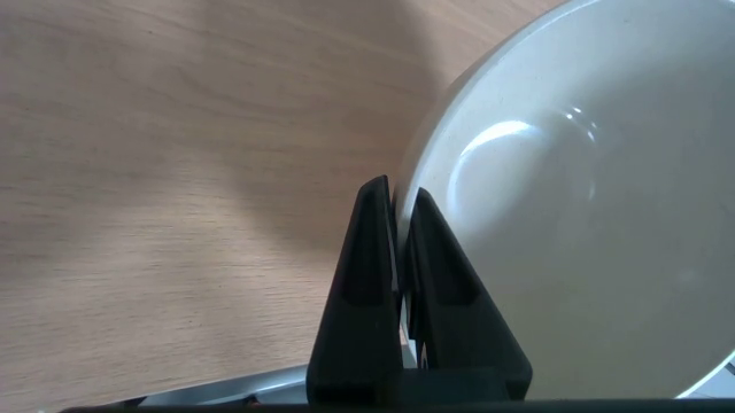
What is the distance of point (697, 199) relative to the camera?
0.527ft

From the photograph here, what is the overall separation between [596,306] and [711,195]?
0.216ft

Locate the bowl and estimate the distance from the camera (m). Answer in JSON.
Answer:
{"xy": [575, 207], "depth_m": 0.177}

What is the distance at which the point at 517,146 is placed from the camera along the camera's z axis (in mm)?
166

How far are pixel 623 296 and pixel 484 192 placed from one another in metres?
0.080

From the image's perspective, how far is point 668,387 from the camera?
15.2 cm

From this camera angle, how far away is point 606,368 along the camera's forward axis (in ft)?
0.526

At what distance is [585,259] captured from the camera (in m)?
0.177

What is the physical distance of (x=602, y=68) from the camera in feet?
0.473

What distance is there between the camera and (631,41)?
0.442 feet

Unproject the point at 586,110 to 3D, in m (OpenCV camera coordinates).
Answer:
(0.094, -0.043, 0.160)

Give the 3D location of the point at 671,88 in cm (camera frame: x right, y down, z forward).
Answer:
(12.0, -4.8, 14.8)

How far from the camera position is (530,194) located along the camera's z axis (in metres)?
0.175

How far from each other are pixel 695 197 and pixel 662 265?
0.106ft
